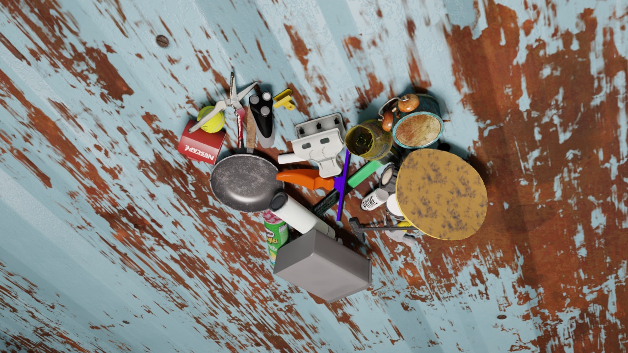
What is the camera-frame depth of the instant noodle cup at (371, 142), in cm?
103.5
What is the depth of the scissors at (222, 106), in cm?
105.9
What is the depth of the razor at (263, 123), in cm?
107.6
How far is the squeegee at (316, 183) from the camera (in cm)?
118.5
